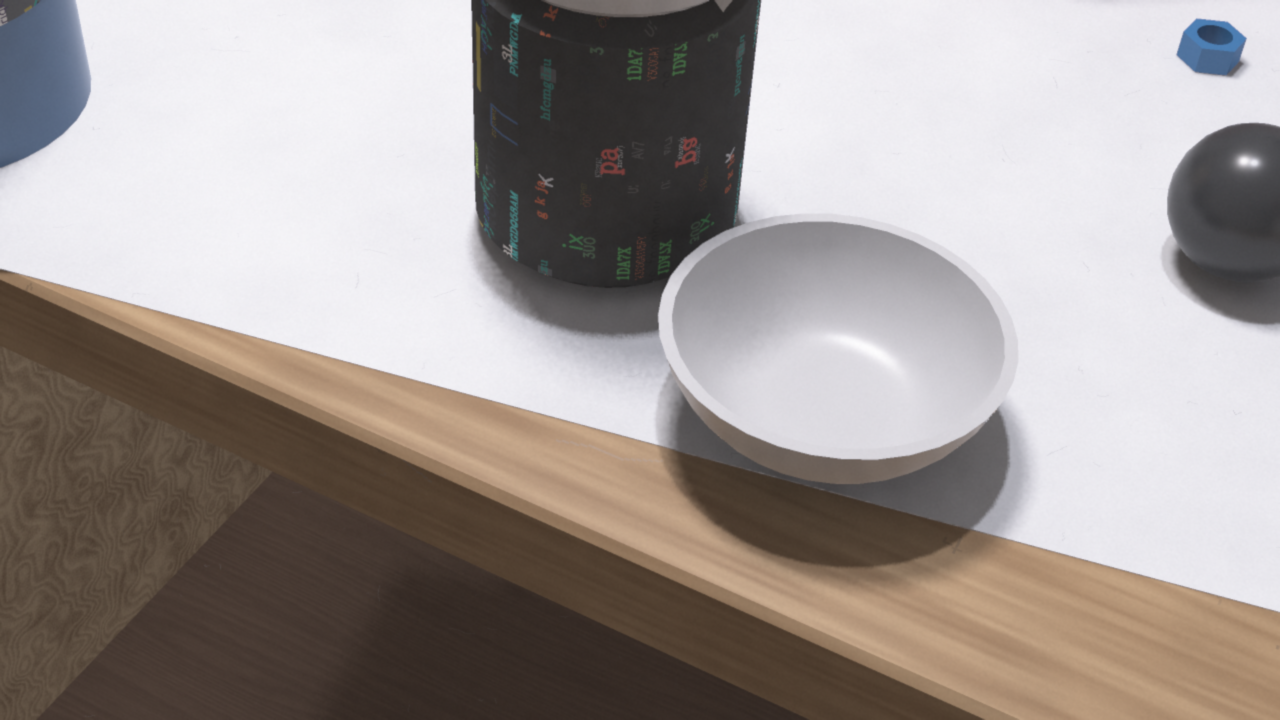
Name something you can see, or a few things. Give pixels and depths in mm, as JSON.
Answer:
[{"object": "ball", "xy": [1230, 203], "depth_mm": 430}, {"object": "bowl", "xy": [836, 345], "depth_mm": 425}]

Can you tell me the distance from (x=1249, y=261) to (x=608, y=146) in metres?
0.160

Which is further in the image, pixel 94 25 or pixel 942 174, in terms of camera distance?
pixel 94 25

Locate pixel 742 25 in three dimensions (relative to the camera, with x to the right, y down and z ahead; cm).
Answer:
(2.3, -7.5, 40.0)

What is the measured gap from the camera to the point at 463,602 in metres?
1.424

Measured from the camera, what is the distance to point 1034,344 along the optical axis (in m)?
0.434

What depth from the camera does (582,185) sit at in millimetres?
413

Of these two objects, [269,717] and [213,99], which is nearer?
[213,99]

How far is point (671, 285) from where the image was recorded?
1.320ft

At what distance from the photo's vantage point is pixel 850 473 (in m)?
0.373

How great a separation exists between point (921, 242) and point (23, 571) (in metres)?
0.977

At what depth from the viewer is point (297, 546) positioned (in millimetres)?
1457

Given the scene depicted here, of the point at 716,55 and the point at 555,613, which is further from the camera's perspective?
the point at 555,613

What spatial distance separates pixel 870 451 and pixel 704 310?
63 millimetres

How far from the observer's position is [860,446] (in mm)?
401

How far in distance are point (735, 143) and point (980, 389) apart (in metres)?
0.084

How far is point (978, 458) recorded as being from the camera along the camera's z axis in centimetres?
40.6

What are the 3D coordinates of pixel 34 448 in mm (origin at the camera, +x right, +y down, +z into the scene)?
(-408, 60, 1202)
